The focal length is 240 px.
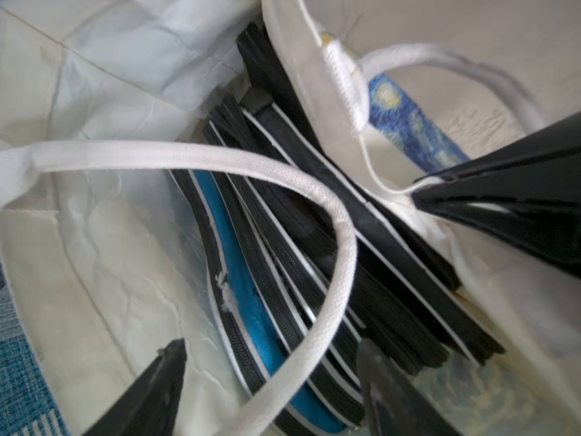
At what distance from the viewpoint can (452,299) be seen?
0.172 m

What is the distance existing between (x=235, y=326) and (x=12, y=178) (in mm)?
144

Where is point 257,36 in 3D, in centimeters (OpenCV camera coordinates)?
(-2.8, -14.0, 19.5)

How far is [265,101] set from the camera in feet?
0.670

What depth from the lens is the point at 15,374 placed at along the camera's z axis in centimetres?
38.4

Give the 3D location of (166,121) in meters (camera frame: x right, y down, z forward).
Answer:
(-0.119, -0.087, 0.222)

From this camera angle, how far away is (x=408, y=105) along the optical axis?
0.623ft

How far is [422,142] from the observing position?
187 mm

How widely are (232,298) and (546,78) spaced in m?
0.416

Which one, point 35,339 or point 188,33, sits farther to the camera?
point 188,33

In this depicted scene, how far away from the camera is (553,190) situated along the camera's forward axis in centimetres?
10.6

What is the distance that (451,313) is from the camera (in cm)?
17.1

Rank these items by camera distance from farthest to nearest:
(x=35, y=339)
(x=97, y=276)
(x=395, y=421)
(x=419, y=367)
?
(x=419, y=367) → (x=97, y=276) → (x=35, y=339) → (x=395, y=421)

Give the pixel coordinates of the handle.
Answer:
(199, 152)

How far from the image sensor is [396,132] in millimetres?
184

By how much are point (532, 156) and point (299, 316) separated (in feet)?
0.457

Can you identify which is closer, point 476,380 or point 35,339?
point 35,339

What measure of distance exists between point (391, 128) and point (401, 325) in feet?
0.431
